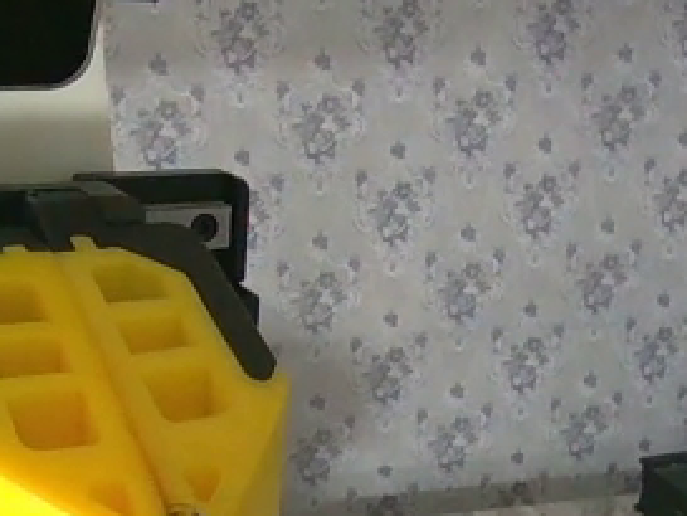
Identify whichever of point (x=335, y=54) and point (x=44, y=39) lies farther from the camera.
point (x=335, y=54)

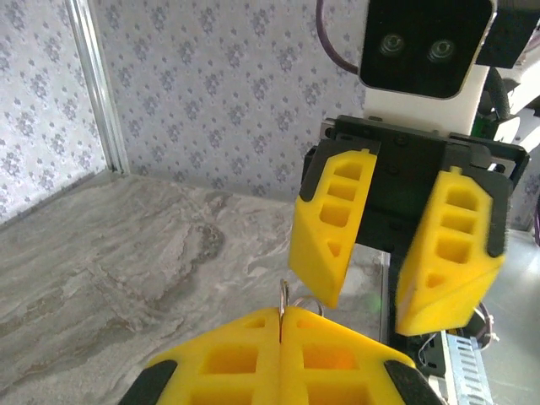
Identify whichever of point (x=315, y=204) and point (x=217, y=336) lies farther from the camera.
point (x=315, y=204)

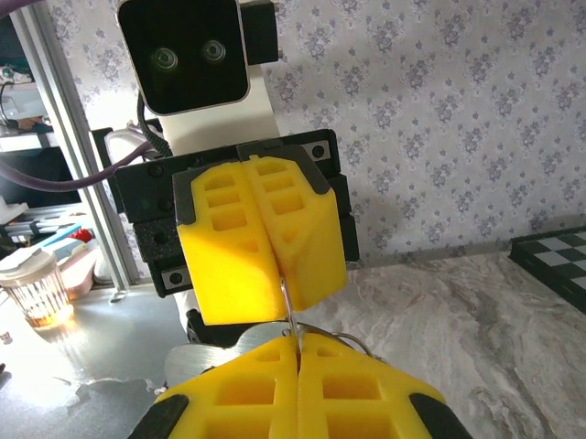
Identify whichever of point (x=482, y=127) and point (x=522, y=345) lies farther from the camera.
point (x=482, y=127)

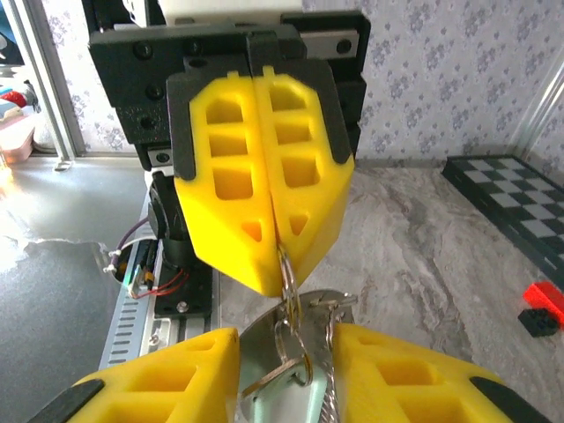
Identify whichever of point (x=537, y=161) and point (x=544, y=280) lies farther from the camera.
point (x=537, y=161)

